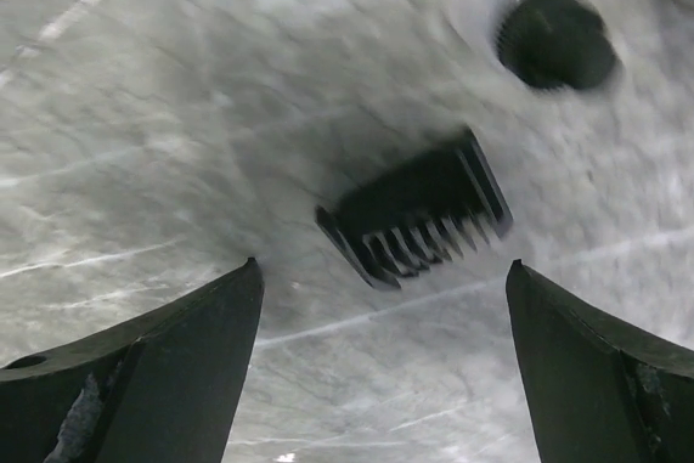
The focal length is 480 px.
The black comb attachment at pixel (x=439, y=204): how wide?
A) 2.6 centimetres B) 0.7 centimetres C) 1.3 centimetres D) 5.0 centimetres
-> D)
what is distance of the black comb attachment at pixel (x=439, y=204) to the camera
A) 20.0 centimetres B) 13.7 centimetres C) 29.2 centimetres D) 9.4 centimetres
-> B)
The black comb attachment at pixel (x=439, y=204) is how far from the black ribbed cap at pixel (x=552, y=38)?
A) 3.4 centimetres B) 6.8 centimetres
-> B)
